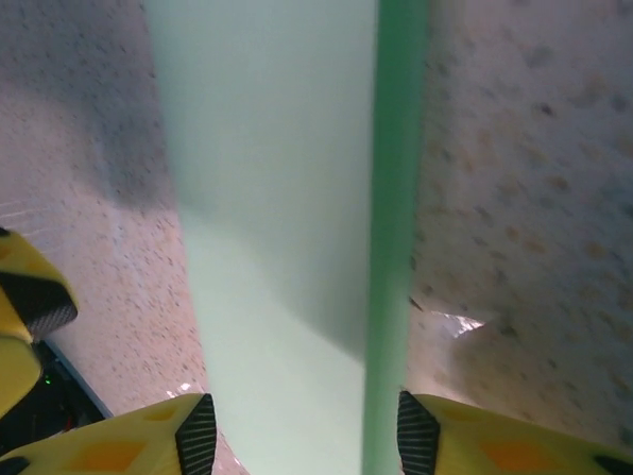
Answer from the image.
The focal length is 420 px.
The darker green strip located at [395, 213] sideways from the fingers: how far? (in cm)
2.0 centimetres to the right
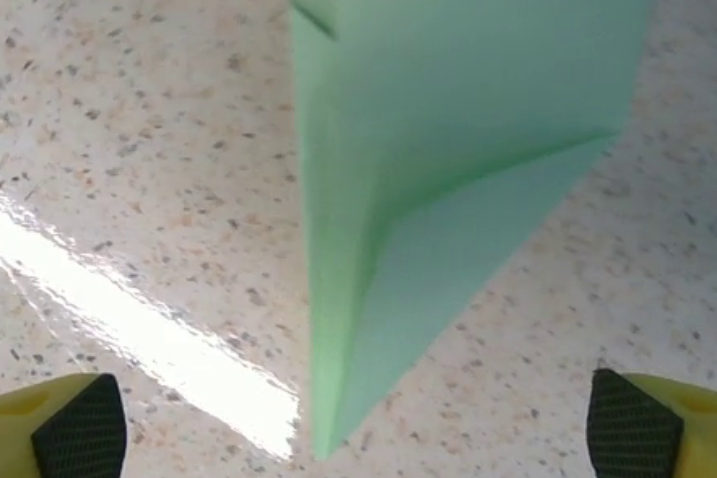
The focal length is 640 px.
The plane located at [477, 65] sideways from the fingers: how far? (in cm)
3.4 centimetres to the right
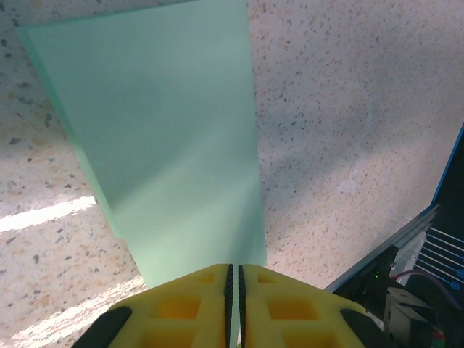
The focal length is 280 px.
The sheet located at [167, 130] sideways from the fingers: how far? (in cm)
3.5 centimetres to the left
